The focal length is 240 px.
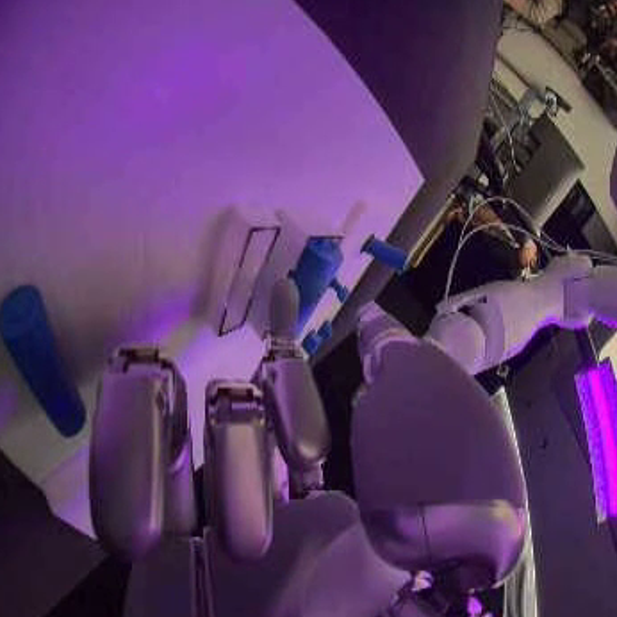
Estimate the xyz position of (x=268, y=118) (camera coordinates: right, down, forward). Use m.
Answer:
(-0.016, -0.058, 0.081)

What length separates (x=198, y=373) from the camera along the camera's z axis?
0.493ft

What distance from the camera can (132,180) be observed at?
0.06 metres

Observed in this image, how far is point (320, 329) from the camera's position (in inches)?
12.70

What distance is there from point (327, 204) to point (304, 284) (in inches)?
1.87

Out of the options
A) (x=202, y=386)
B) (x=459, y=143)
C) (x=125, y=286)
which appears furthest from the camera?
(x=459, y=143)

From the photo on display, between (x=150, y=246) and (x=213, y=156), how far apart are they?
0.03m

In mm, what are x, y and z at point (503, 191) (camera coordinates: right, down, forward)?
(576, -311, 555)

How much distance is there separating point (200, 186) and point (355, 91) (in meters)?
0.08

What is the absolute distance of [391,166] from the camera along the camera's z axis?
18.6cm

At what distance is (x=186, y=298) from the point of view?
10.4cm

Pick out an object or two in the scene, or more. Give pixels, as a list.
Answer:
- blue bar [41, 359]

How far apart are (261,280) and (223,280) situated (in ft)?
0.07

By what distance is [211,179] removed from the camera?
8.0 centimetres

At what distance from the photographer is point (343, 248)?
21.1 cm

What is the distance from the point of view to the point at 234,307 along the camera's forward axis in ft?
0.40

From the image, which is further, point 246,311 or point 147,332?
point 246,311
